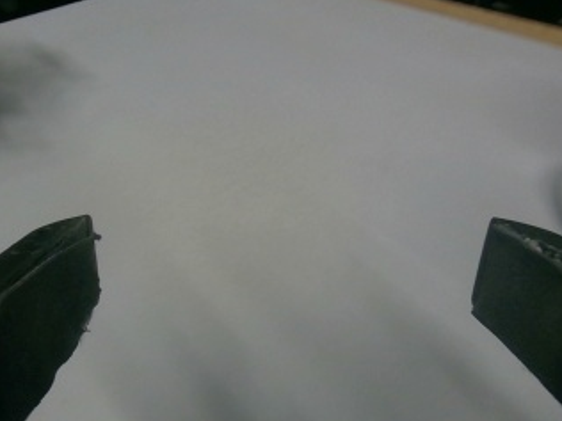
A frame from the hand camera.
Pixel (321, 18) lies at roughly 42 centimeters from the camera.
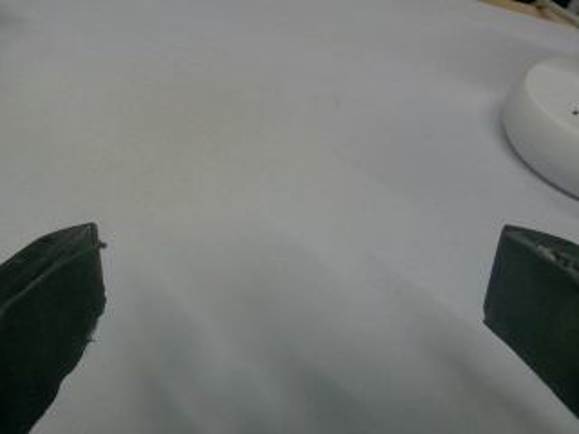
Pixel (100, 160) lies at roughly 20 centimeters from the camera.
